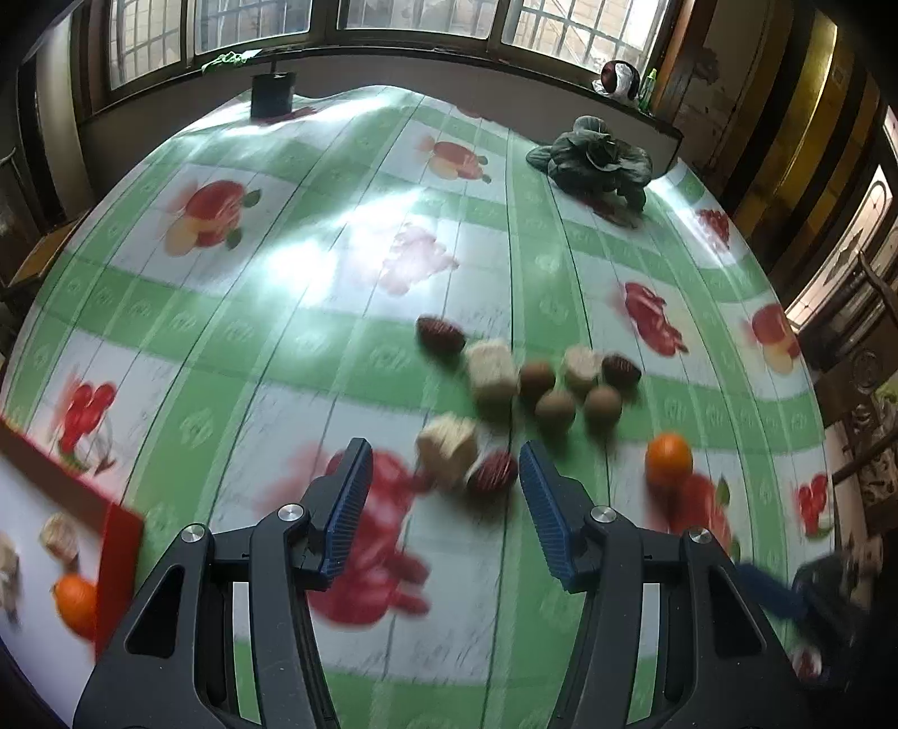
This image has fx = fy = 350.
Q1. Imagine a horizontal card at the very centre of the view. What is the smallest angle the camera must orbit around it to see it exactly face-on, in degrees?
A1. 36

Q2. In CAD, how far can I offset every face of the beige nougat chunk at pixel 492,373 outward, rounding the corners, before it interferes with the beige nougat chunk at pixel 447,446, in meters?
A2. 0.027

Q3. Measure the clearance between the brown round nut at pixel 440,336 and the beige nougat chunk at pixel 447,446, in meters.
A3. 0.056

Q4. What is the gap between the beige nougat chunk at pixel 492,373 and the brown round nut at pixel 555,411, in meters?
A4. 0.012

